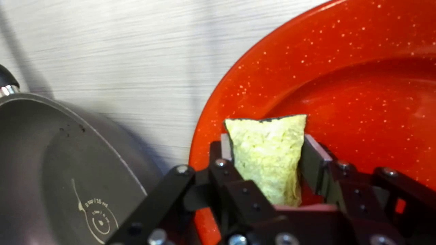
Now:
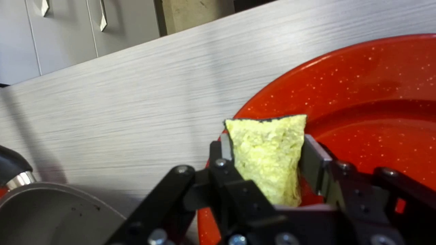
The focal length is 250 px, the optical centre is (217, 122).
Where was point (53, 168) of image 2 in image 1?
[42, 89]
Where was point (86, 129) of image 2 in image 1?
[72, 48]
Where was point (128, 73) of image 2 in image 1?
out of view
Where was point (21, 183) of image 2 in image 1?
[6, 93]
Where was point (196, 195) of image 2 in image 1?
on the gripper
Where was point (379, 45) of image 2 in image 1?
out of view
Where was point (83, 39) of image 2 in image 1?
out of view
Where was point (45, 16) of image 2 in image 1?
out of view
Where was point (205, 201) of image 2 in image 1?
on the gripper
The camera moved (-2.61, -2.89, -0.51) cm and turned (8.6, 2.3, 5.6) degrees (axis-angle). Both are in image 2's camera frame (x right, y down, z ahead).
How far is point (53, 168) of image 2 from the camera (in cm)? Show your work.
In image 1: (42, 89)
Lens distortion: small
Corrected for the turn = (42, 89) rotated by (-8.6, -2.3, -5.6) degrees = (27, 144)
Shift in x = 27 - 53 = -26 px
Pixels from centre = 27 - 217 = -190 px
Depth = (focal length · move right - pixels from centre · move ahead) / shift = (250 · (-2.61) - (-190) · (-0.51)) / (-26) = (-652.5 - 96.9) / (-26) = -749.4 / (-26) = 28.8 cm
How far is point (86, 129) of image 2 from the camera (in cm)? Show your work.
In image 1: (72, 48)
Lens distortion: small
Corrected for the turn = (72, 48) rotated by (-8.6, -2.3, -5.6) degrees = (58, 101)
Shift in x = 58 - 86 = -28 px
Pixels from centre = 58 - 217 = -159 px
Depth = (focal length · move right - pixels from centre · move ahead) / shift = (250 · (-2.61) - (-159) · (-0.51)) / (-28) = (-652.5 - 81.09) / (-28) = -733.59 / (-28) = 26.2 cm
